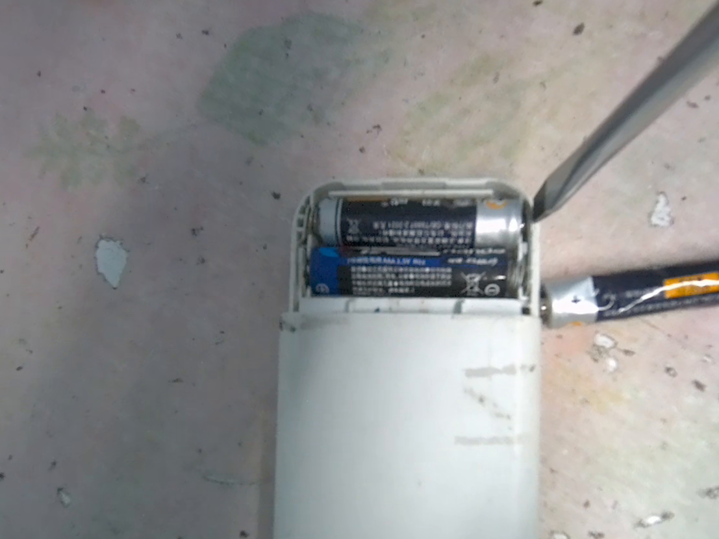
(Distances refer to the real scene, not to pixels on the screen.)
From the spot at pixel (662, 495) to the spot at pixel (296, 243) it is 95 mm.
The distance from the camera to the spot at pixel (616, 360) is 91 mm.
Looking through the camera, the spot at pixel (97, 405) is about 119 mm away.
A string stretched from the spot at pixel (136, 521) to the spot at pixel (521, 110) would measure 136 mm.
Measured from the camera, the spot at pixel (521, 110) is 108 mm away.
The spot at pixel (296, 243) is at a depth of 100 mm.
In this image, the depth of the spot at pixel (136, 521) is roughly 110 mm.
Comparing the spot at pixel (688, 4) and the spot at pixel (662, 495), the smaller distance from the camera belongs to the spot at pixel (662, 495).
